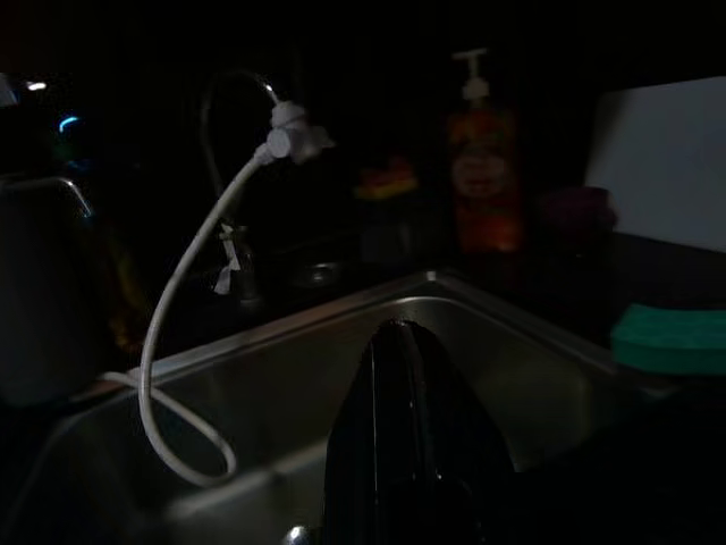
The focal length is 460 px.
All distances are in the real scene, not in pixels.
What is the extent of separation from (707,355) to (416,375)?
347mm

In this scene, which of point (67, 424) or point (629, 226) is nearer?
point (67, 424)

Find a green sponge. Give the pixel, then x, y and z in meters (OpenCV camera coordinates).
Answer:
[669, 334], at (0.240, 0.054, 0.353)

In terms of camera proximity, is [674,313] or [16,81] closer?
[674,313]

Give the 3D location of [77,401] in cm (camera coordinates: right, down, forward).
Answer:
(-33.9, 16.3, 54.3)

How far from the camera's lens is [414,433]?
0.07m

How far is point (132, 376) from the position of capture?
0.56 meters

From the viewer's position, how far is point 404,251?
69.5 cm

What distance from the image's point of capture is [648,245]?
0.58 metres

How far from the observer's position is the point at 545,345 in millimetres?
472

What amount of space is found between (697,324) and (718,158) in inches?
10.92

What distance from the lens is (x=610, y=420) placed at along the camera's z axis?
39.4 centimetres

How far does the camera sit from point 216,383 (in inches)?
23.06

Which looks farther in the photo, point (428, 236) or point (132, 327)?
point (428, 236)

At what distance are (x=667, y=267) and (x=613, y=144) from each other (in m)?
0.21

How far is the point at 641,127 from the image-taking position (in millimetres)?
604

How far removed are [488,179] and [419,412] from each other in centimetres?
58.8

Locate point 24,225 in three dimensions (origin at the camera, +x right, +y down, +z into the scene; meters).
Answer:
(-0.344, -0.040, 0.465)
